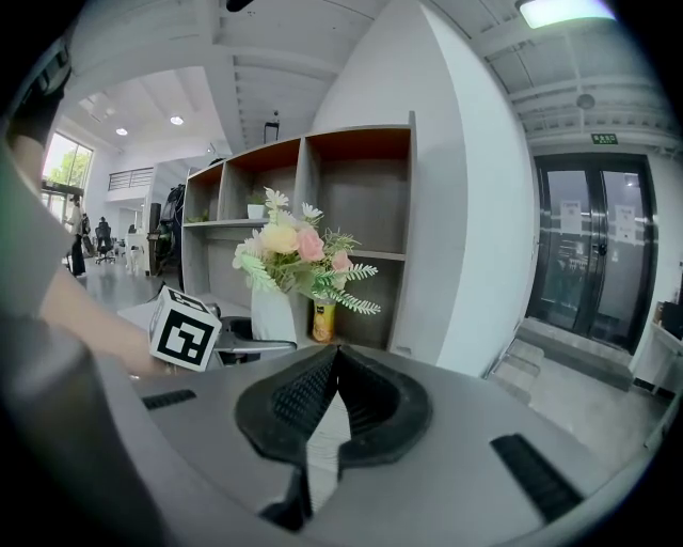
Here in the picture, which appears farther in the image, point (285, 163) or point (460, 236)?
point (285, 163)

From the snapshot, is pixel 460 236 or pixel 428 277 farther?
pixel 428 277

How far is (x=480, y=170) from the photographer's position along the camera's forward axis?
0.321 m

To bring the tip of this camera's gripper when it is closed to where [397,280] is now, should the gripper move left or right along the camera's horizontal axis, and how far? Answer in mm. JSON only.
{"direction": "right", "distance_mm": 154}

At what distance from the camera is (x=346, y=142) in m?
0.339

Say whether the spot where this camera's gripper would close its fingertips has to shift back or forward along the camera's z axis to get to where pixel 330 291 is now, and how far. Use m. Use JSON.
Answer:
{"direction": "forward", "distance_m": 0.146}

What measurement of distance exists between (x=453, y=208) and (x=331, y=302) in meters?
0.395

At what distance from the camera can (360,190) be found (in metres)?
0.430

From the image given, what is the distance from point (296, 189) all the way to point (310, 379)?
1.239 feet

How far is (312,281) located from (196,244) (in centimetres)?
73.5

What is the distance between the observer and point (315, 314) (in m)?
0.437

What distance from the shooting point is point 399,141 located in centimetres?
30.8

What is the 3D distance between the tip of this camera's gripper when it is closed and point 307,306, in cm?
35.6

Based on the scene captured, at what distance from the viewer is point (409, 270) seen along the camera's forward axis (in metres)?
0.310

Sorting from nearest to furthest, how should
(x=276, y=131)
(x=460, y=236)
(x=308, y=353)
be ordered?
(x=308, y=353) < (x=460, y=236) < (x=276, y=131)

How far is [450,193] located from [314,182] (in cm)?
35.6

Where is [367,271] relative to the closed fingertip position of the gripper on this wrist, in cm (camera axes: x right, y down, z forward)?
(4.3, -5.1, 13.0)

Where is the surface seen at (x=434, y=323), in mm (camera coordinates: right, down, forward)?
(245, 141, 387)

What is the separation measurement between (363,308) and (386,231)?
0.261m

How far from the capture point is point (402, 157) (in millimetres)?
374

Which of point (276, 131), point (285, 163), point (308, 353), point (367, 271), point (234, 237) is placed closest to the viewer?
point (308, 353)

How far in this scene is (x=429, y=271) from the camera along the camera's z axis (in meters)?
0.389

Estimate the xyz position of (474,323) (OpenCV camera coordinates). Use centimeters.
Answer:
(43.1, 17.4, 43.1)

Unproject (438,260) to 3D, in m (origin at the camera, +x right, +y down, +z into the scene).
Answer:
(0.241, -0.026, 0.375)

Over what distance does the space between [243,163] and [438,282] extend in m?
0.697

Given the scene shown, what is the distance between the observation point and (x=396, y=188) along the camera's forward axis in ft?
1.319

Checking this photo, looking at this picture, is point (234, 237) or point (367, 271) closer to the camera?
point (367, 271)
